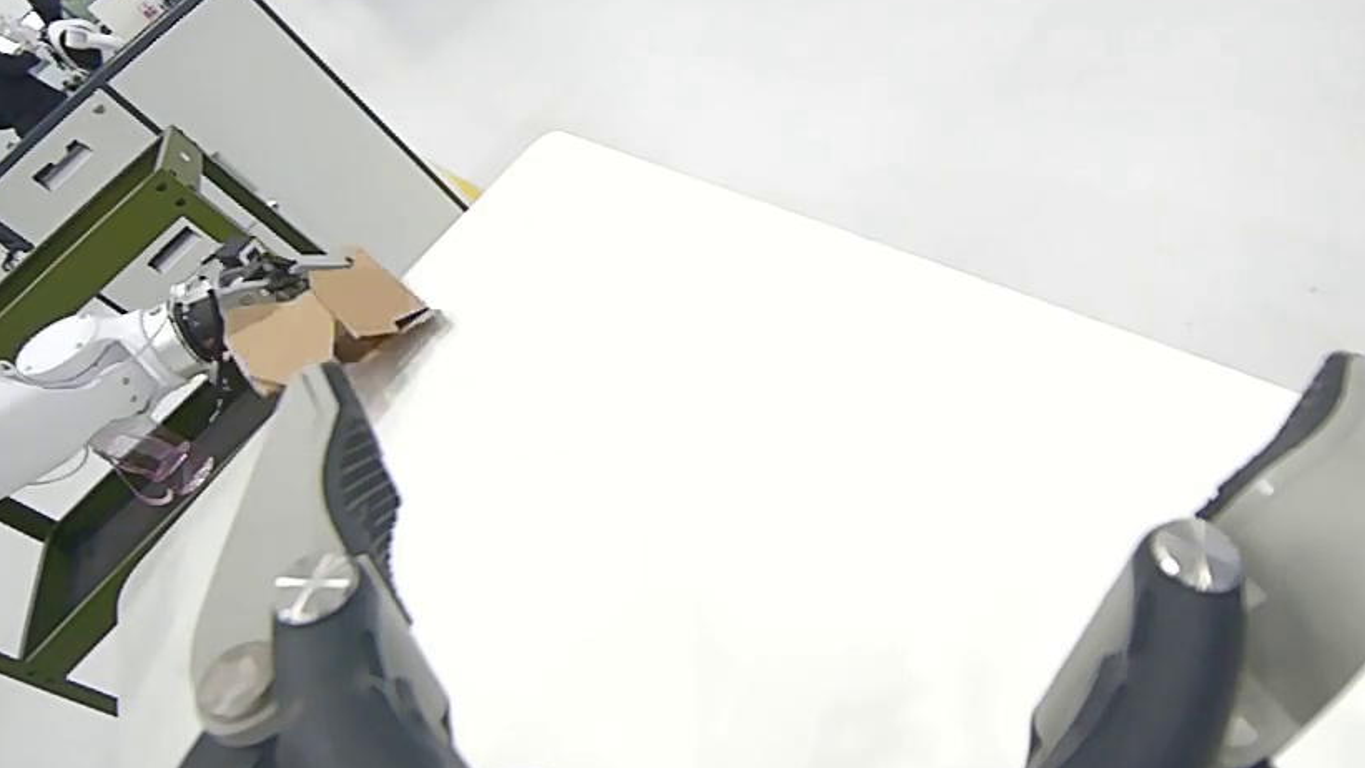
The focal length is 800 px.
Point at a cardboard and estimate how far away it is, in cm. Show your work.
Location: (353, 310)
Edges: (241, 366), (397, 279)
Span in the image = sqrt((397 - 241)**2 + (366 - 279)**2) = 179 px
True span ~ 14.7 cm
Depth = focal length * true span / span in the image = 800 * 14.7 / 179 = 65.7 cm
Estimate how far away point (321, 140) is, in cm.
152.6
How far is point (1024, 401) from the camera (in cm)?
34.9
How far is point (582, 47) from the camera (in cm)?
282.3
